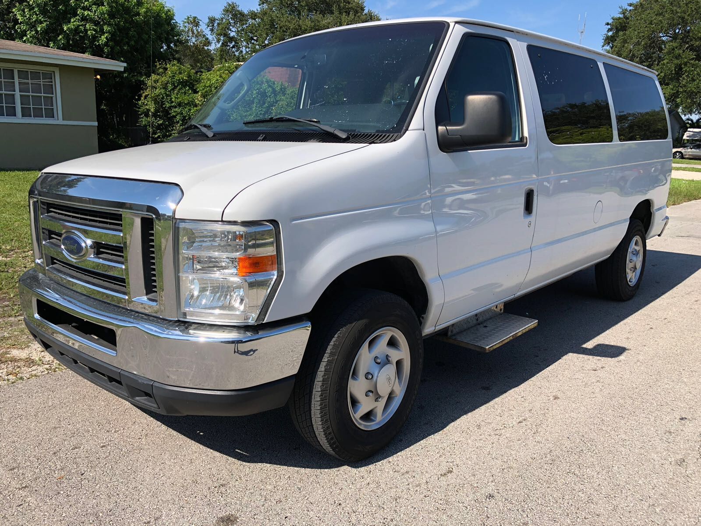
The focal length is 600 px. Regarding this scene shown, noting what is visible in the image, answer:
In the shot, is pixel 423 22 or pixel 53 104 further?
pixel 53 104

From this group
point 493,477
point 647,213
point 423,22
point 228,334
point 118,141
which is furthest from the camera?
point 118,141

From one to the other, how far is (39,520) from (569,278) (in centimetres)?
597

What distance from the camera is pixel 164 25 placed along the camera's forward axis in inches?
949

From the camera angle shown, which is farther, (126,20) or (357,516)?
(126,20)

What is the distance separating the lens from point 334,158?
9.07 feet

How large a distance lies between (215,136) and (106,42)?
21.0 meters

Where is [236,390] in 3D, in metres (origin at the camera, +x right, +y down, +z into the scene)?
(-0.47, 0.53, 2.50)

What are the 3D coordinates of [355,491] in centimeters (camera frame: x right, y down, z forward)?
(3, 107, 282)

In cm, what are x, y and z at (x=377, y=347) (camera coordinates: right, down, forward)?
(13, 42, 302)

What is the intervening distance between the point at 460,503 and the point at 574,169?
265 centimetres

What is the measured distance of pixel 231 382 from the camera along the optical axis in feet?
8.12

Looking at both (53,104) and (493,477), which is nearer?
(493,477)

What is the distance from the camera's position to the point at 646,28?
39.6m

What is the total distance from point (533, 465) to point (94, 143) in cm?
1745

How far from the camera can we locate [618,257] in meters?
5.66

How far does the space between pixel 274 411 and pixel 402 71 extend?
211 cm

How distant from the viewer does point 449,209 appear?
3291 mm

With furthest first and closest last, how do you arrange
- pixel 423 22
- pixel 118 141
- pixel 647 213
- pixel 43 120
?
pixel 118 141 → pixel 43 120 → pixel 647 213 → pixel 423 22

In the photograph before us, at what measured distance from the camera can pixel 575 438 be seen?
3.31 meters

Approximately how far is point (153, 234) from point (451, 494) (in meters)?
1.78

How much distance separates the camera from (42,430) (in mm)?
3283

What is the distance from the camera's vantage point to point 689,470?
118 inches
